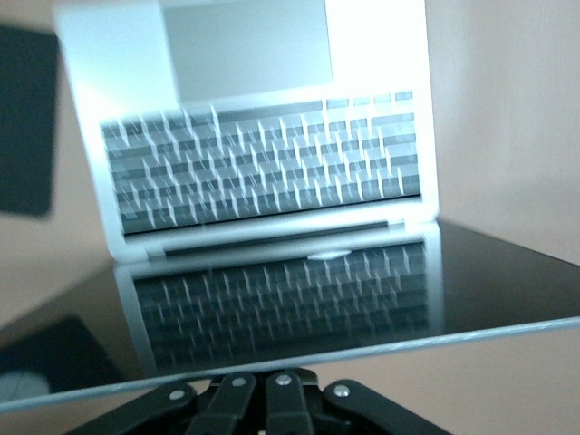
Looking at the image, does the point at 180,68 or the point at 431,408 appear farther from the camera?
the point at 431,408

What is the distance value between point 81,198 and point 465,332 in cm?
31.6

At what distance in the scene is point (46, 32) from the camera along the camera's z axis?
29.0 centimetres

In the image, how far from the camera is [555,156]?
0.321 m

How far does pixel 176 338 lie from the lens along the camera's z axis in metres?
0.176

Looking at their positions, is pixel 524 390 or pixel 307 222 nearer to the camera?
pixel 307 222

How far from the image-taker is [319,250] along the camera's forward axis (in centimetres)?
28.3

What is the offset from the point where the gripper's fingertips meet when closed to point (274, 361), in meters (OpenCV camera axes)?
(0.003, -0.009, -0.031)

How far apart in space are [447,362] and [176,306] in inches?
10.97

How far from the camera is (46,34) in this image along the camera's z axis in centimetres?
29.0

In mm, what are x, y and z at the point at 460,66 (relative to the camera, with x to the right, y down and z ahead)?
(148, -136, 306)

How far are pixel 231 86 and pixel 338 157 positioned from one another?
0.360 feet

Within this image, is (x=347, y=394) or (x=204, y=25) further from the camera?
(x=204, y=25)

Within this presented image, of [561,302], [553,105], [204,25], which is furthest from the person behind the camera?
[553,105]

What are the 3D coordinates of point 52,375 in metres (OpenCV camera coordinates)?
(-0.108, 0.069, 0.155)

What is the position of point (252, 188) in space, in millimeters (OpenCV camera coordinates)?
(-36, -30, 311)

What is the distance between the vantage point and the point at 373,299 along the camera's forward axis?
0.191 m

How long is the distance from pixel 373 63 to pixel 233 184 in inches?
6.28

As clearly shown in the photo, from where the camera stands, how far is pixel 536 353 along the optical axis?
35.1 centimetres

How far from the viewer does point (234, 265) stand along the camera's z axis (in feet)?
0.890

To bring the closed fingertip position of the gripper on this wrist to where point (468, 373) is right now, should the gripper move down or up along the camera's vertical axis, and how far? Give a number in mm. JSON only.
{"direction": "down", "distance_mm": 92}

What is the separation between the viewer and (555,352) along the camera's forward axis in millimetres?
352

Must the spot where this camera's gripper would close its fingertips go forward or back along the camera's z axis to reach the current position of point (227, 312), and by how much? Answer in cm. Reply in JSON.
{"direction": "forward", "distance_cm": 3.3}

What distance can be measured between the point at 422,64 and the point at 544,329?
0.800 ft

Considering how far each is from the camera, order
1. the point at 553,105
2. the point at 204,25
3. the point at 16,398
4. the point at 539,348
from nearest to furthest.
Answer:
1. the point at 16,398
2. the point at 204,25
3. the point at 553,105
4. the point at 539,348

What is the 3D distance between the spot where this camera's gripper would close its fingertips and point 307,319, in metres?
0.026

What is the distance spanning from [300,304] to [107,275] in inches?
7.17
